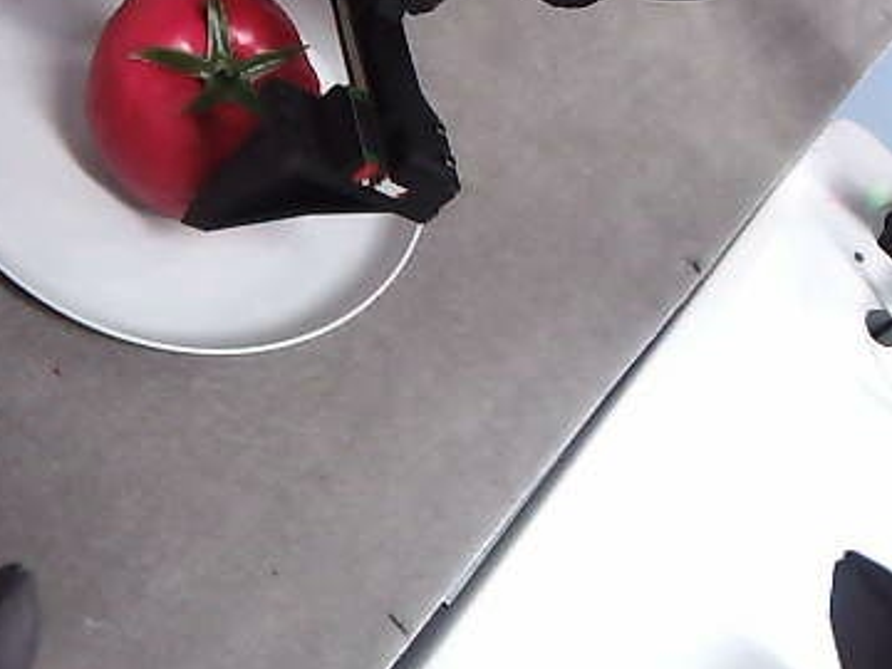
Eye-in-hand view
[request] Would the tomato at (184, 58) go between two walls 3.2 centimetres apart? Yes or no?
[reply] No
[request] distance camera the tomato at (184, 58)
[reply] 0.351 metres
